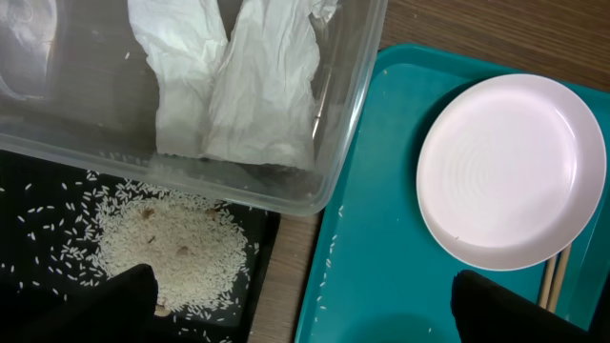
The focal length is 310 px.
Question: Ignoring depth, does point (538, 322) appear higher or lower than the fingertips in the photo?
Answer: In the photo, point (538, 322) appears lower than the fingertips.

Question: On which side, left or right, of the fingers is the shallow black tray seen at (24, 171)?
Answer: Hmm, left.

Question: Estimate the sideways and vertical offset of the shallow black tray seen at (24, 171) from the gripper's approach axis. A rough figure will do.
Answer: Move 10 in left and 2 in down.

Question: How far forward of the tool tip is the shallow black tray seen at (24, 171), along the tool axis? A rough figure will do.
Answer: Looks like 7 in.

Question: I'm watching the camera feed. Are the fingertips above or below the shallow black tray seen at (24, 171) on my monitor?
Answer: The fingertips appear below the shallow black tray seen at (24, 171) in the 2D image.

